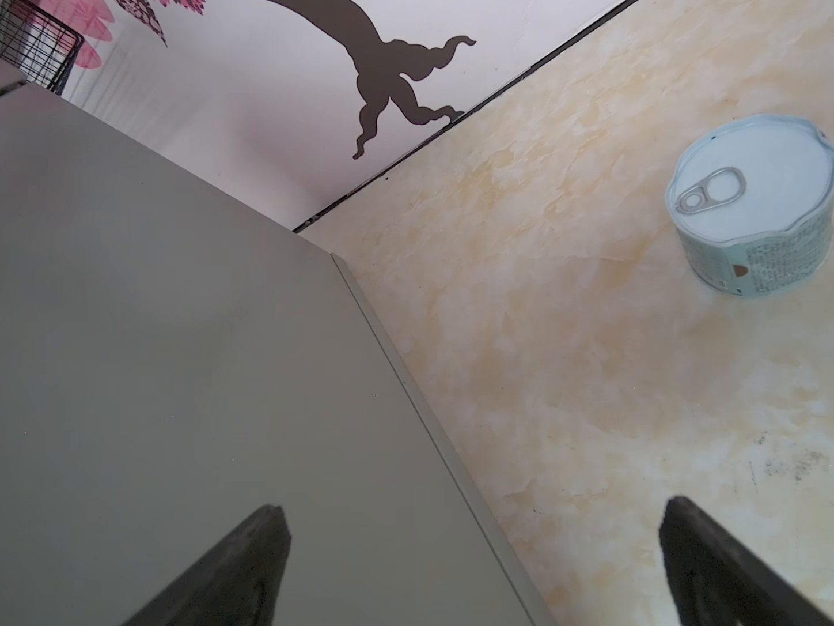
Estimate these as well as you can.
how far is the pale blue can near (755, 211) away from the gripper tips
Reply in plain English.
The distance from the fingertips to the pale blue can near (755, 211) is 19.7 cm.
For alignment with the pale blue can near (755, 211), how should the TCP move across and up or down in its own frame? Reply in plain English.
To line the gripper up with the pale blue can near (755, 211) in its own frame, it should move 14.4 cm to the right and 3.7 cm up.
